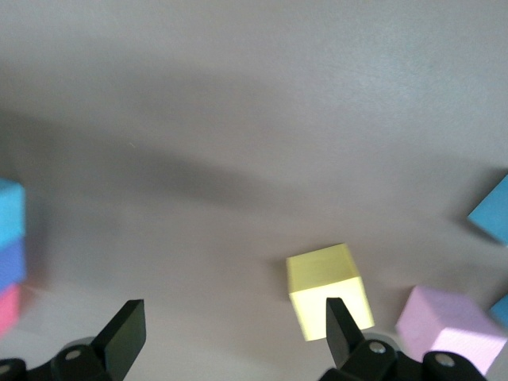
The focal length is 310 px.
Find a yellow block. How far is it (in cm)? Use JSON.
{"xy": [327, 290], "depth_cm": 27.1}
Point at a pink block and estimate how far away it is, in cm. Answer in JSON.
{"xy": [448, 325], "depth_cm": 28.7}
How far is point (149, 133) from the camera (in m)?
0.29
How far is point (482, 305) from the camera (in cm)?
33.7
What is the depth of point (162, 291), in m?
0.36
